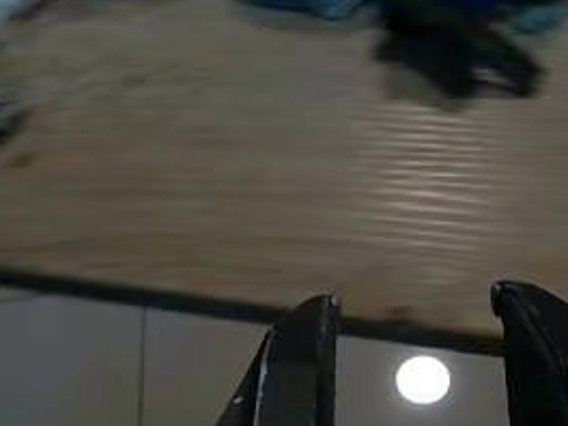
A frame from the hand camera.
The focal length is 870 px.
Question: Of the spot at (317,407) and the spot at (138,179), which lies nearer to the camera?
(A) the spot at (317,407)
(B) the spot at (138,179)
Answer: (A) the spot at (317,407)

Question: Now find how far the spot at (153,140) is from the spot at (239,259).
(A) 0.03 m
(B) 0.05 m
Answer: (B) 0.05 m

Question: Report the depth value at the spot at (467,175).
(A) 0.16 m
(B) 0.24 m
Answer: (B) 0.24 m

Question: Can you tell me which is farther away, the spot at (153,140) or the spot at (467,242)?
(A) the spot at (467,242)
(B) the spot at (153,140)
Answer: (B) the spot at (153,140)

Question: Compute the norm of the vector from the spot at (317,407) to the spot at (467,175).
(A) 0.02 m
(B) 0.04 m
(C) 0.08 m
(D) 0.17 m
Answer: (D) 0.17 m

Question: does the spot at (285,5) sit further than 0.1 m away from the lens
(A) Yes
(B) No
Answer: (A) Yes

Question: Please estimate how far the spot at (138,179) lies from the spot at (285,5).
(A) 0.04 m
(B) 0.06 m
(C) 0.09 m
Answer: (C) 0.09 m

